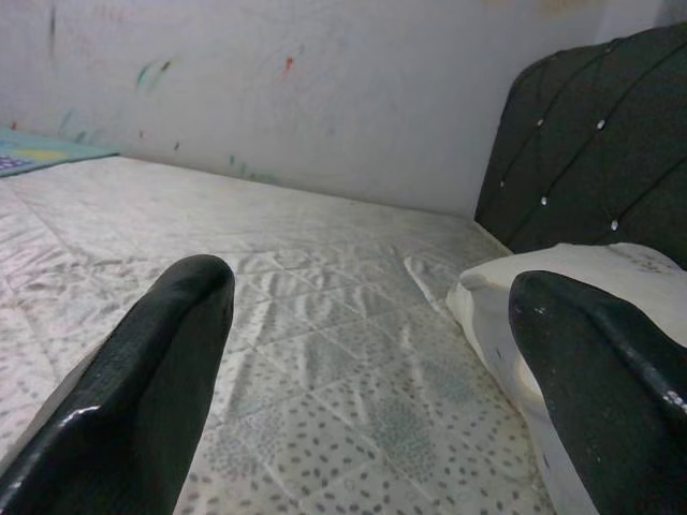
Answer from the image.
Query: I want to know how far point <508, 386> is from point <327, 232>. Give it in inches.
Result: 23.8
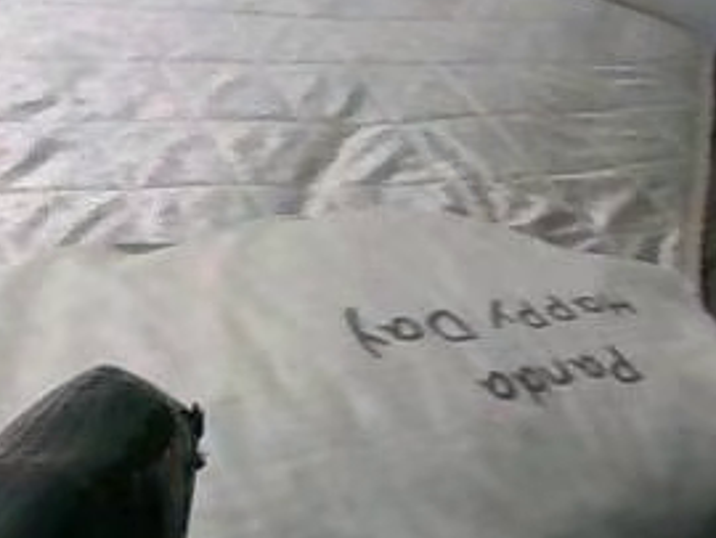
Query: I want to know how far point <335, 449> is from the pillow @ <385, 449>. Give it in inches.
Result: 0.8
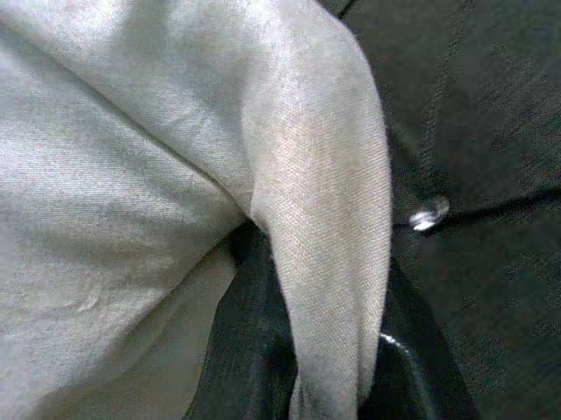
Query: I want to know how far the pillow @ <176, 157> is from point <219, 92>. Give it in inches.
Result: 0.7
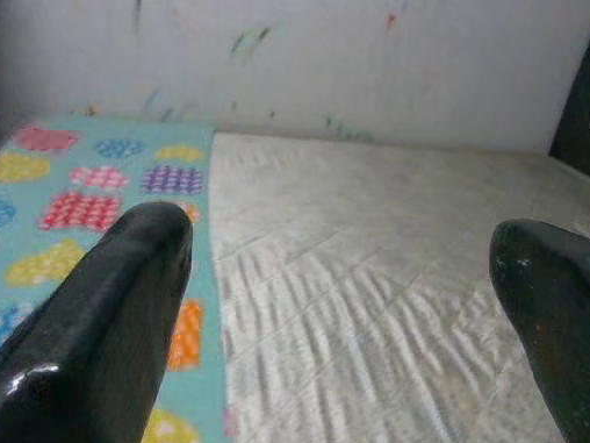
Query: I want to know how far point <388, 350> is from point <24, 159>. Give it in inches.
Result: 33.7
